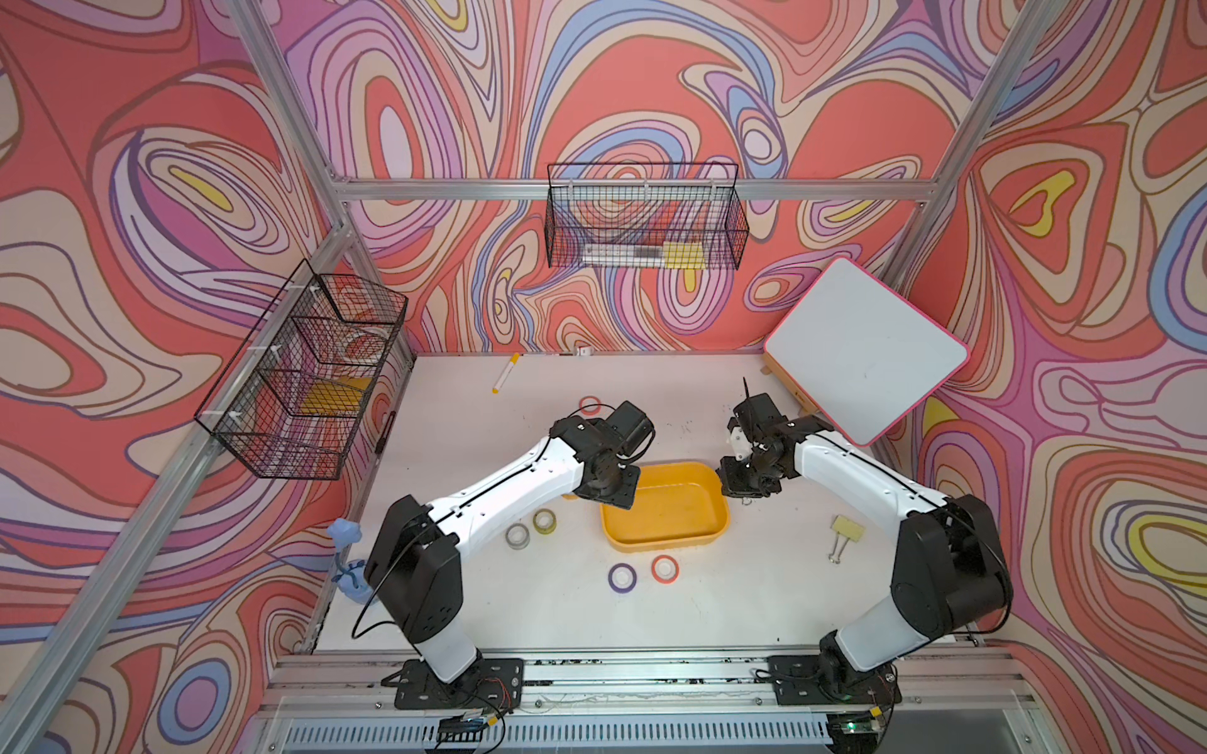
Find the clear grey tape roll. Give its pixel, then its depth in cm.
(517, 535), 90.7 cm
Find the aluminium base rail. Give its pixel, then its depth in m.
(717, 699), 0.741 m
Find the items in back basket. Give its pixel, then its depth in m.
(597, 254), 0.833 m
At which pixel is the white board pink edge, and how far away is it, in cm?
(869, 363), 97.8 cm
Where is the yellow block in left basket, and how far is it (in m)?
(330, 394), 0.724 m
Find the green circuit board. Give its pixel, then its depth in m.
(461, 728), 0.723 m
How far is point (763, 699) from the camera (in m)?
0.737
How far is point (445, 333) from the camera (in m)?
1.212
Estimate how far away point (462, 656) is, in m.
0.621
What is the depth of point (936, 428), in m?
0.942
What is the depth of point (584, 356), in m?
1.215
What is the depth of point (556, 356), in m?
1.235
